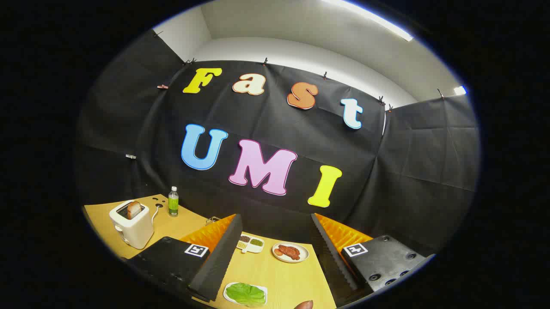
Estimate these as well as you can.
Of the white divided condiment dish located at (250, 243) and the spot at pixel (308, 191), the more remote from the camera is the spot at pixel (308, 191).
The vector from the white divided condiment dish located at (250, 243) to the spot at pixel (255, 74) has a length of 1277 mm.
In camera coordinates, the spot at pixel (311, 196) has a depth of 827 mm.
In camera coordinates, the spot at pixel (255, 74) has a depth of 876 mm.
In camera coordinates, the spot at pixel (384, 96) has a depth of 949 mm.
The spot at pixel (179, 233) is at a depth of 471 mm.
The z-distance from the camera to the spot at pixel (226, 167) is 822 mm.
